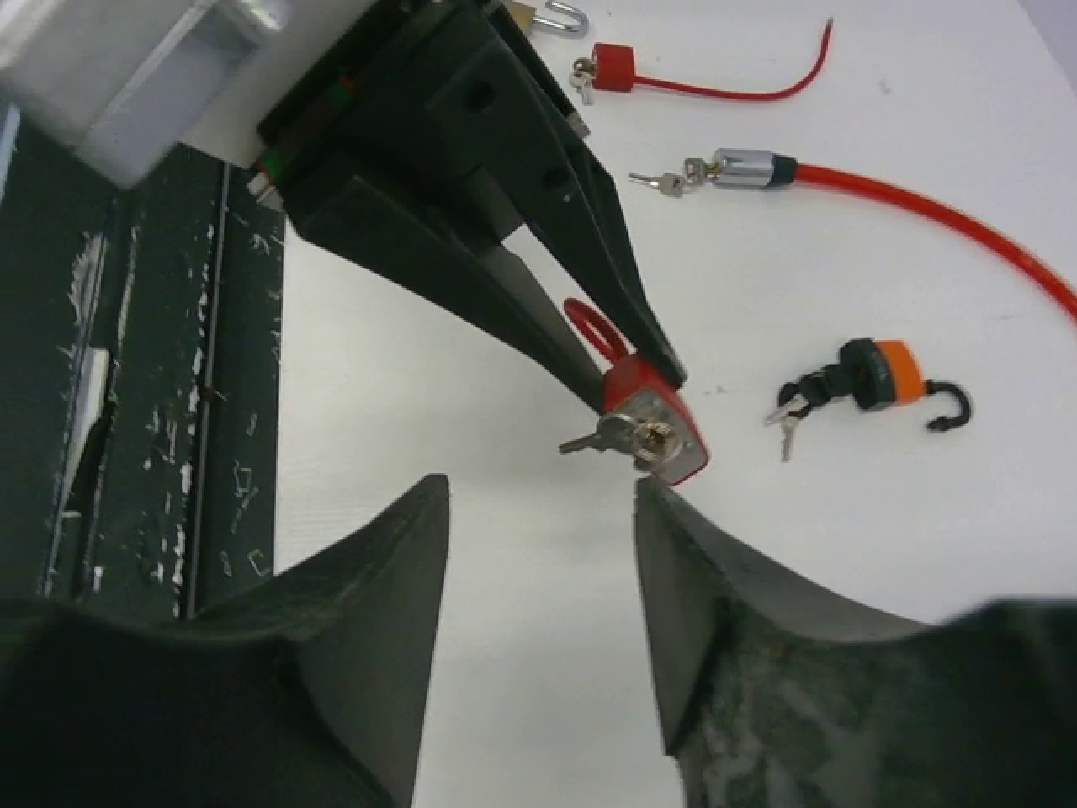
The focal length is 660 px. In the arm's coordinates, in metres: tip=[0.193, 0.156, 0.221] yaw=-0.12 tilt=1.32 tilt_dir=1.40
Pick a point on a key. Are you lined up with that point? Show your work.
Key: at (670, 184)
Going straight down, the gripper lands at: (473, 622)
Error right in the image ≈ 0.126 m
Error up in the image ≈ 0.306 m
Image right, in the arm's axes = (cos(yaw), sin(yaw)) = (cos(-0.12), sin(-0.12)) = (0.993, -0.120)
Image up, in the arm's axes = (-sin(yaw), cos(yaw)) = (0.120, 0.993)
Move = error right · image right + error up · image up = 0.126 · (0.993, -0.120) + 0.306 · (0.120, 0.993) = (0.162, 0.289) m
Target = tip + move = (0.193, 0.156) + (0.162, 0.289) = (0.355, 0.445) m
Distance to move = √(0.162² + 0.289²) = 0.331 m
Lined up (within 0.02 m)? 0.331 ≥ 0.02, so no
